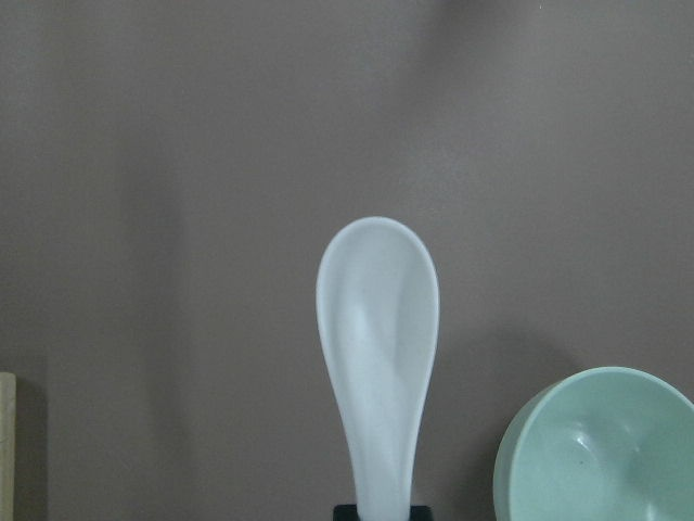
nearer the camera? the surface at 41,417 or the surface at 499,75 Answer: surface at 41,417
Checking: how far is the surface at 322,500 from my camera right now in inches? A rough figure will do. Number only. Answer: 11
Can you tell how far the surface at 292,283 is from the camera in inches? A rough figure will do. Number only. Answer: 12
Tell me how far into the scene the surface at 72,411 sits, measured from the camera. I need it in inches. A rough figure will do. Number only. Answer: 10
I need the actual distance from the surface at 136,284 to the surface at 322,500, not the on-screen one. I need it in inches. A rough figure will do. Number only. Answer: 6
